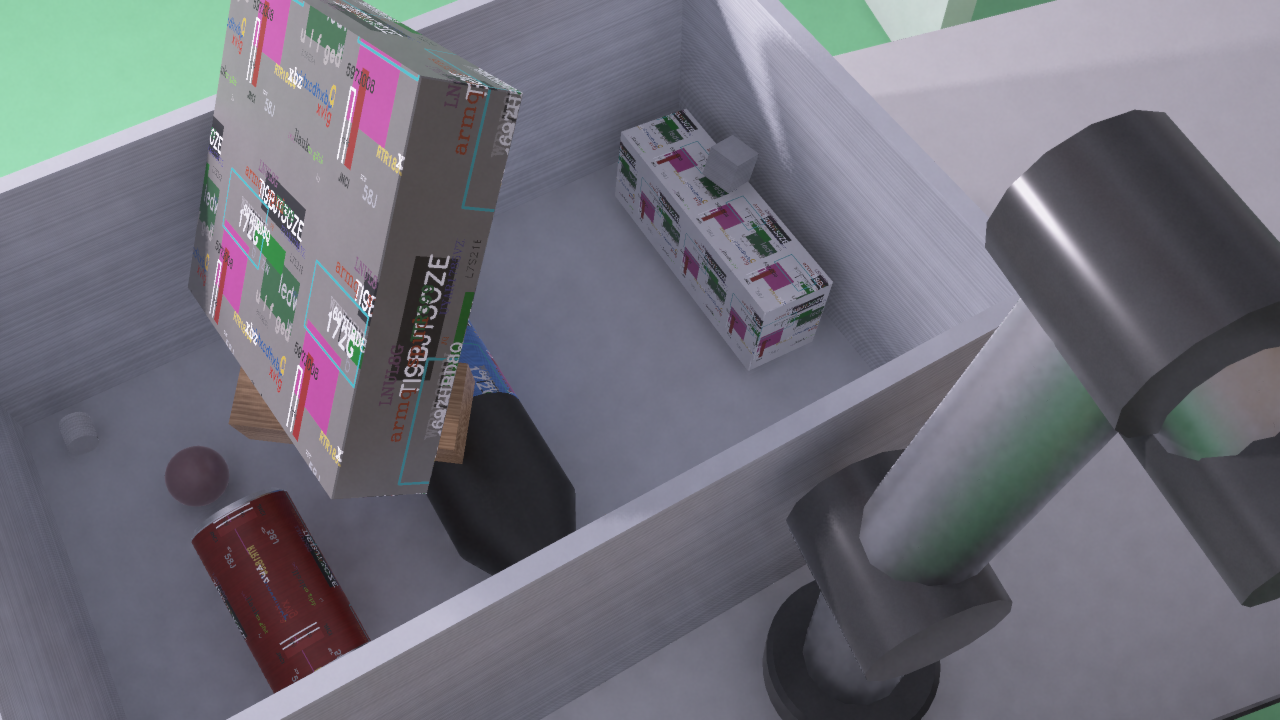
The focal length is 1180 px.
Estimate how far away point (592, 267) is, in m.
0.959
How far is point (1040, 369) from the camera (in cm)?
46.6
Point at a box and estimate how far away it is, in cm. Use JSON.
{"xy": [348, 228], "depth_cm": 57.8}
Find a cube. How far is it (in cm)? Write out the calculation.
Pixel: (730, 163)
Opposite edges: (716, 183), (744, 143)
Apparent span = √((744 - 716)² + (183 - 143)²) = 49 px
Real span ≈ 3.7 cm
Depth = focal length × real span / apparent span = 1180 × 3.7 / 49 = 89.1 cm
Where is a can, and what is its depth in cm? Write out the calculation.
Pixel: (278, 587)
Opposite edges: (229, 611), (324, 559)
Apparent span = √((324 - 229)² + (611 - 559)²) = 108 px
Real span ≈ 6.4 cm
Depth = focal length × real span / apparent span = 1180 × 6.4 / 108 = 69.9 cm
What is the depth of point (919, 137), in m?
1.039
